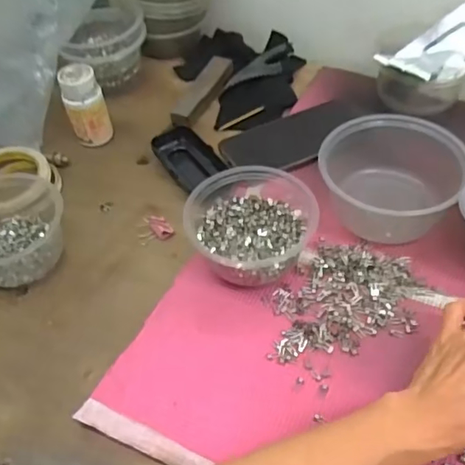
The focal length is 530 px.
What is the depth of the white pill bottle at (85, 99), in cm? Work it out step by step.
Edge pixels: (72, 63), (97, 147)
Actual size ≈ 10.0 cm
Size in the image = √((97 − 72)² + (147 − 63)²) = 88 px
Distance = focal length × actual size ÷ size in the image = 530 × 10.0 ÷ 88 = 60.2 cm
